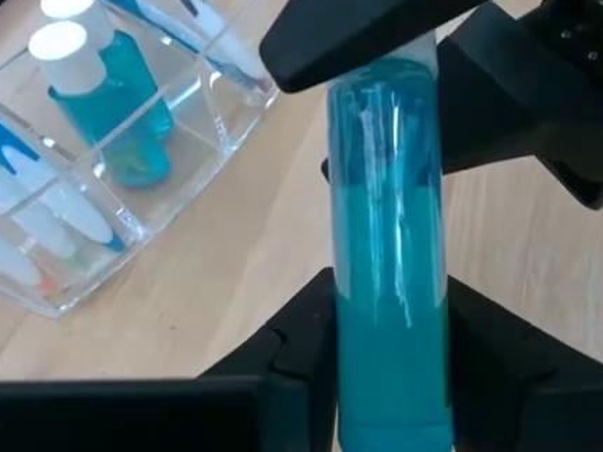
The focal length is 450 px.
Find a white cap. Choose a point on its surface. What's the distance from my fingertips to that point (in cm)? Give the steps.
Where the fingertips would meet: pixel (381, 284), depth ≈ 11.0 cm
White cap: pixel (71, 62), depth ≈ 18.2 cm
Ahead = object depth - fingertip depth = 18.2 - 11.0 = 7.2 cm
Right of the fingertips ≈ -11.9 cm
Down from the fingertips ≈ -7.7 cm
Total distance = √(ahead² + right² + down²) = √(7.2² + (-11.9)² + (-7.7)²) = 15.9 cm
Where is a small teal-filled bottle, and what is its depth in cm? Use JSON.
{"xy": [99, 101], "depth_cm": 19.8}
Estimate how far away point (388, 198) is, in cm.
7.3
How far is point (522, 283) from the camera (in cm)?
23.4
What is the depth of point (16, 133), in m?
0.185
